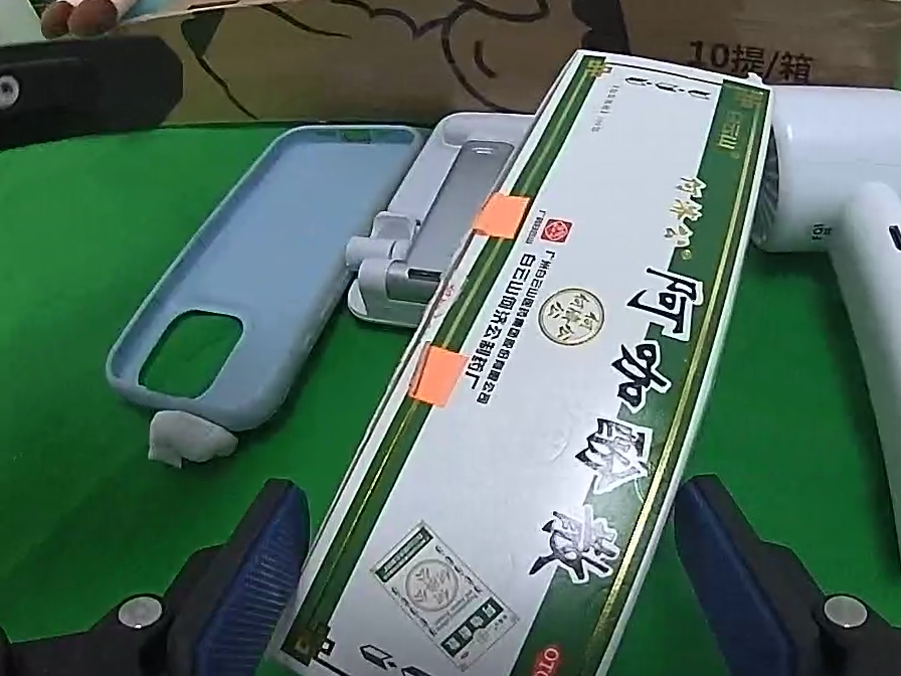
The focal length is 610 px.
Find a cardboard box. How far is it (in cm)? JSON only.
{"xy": [489, 536], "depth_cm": 10.3}
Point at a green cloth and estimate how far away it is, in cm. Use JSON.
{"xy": [36, 513], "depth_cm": 16.9}
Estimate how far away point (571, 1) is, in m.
0.200
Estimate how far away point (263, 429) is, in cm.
18.1
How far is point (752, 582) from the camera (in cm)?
7.8
